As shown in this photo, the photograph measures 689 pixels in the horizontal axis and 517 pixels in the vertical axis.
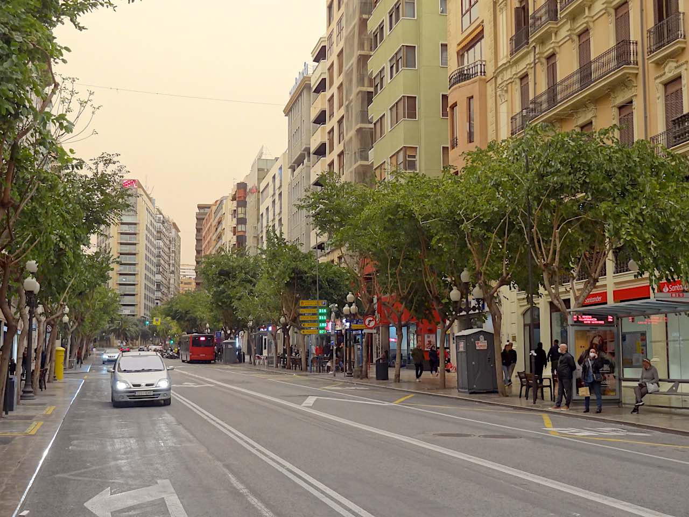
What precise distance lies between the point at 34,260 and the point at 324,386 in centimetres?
1781

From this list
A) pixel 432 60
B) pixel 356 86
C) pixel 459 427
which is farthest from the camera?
pixel 356 86

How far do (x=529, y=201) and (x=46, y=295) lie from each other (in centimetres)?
1839

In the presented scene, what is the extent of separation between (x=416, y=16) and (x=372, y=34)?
27.4 ft

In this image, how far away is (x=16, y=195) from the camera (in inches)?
651

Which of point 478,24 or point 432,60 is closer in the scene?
point 478,24

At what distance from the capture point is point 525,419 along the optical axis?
20.7 metres

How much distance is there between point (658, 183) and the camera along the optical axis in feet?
78.9

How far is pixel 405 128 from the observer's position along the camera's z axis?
5453 cm

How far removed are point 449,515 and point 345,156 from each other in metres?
61.9

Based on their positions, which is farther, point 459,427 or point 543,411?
point 543,411

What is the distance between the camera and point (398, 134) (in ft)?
182

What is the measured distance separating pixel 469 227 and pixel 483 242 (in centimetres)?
255

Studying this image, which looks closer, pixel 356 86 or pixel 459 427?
pixel 459 427

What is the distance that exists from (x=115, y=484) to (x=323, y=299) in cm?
4924

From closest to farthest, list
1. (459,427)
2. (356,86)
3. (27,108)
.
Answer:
1. (27,108)
2. (459,427)
3. (356,86)

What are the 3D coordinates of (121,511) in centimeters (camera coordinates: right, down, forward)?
(-247, 281, 903)

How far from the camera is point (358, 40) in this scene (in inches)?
2672

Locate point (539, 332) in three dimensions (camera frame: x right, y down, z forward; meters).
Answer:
(9.54, 3.63, 39.88)

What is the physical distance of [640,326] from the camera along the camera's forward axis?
2861 centimetres

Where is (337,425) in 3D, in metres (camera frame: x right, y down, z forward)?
(-0.16, 3.75, 18.23)

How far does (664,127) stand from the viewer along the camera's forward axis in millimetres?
29641

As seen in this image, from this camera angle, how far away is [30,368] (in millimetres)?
28500
